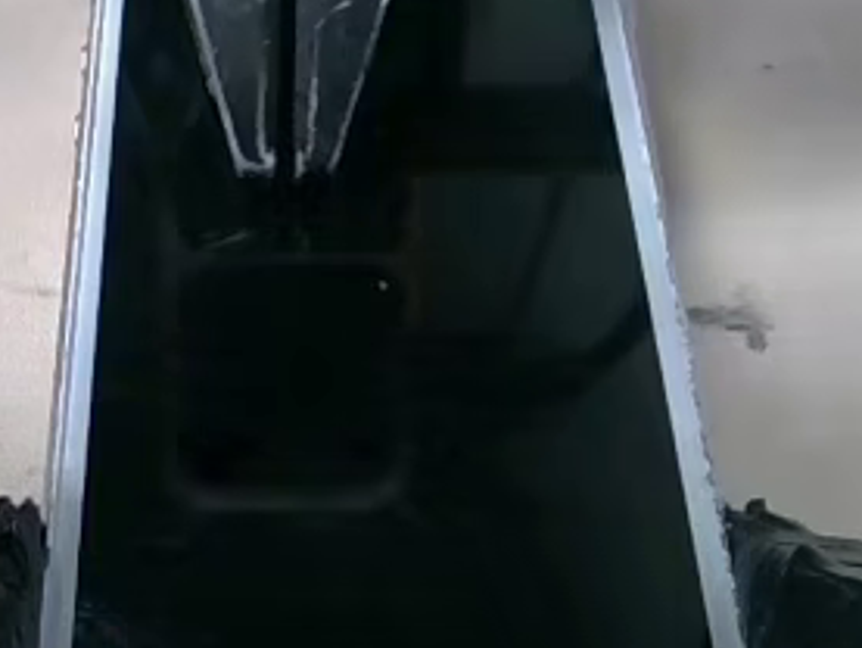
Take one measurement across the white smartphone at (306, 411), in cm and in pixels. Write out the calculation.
Real size ~ 5.4 cm
Edges: (58, 417), (695, 404)
Size in pixels = sqrt((695 - 58)**2 + (417 - 404)**2) = 637 px
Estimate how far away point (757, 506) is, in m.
0.10
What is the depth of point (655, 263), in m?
0.11
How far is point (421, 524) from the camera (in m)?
0.10
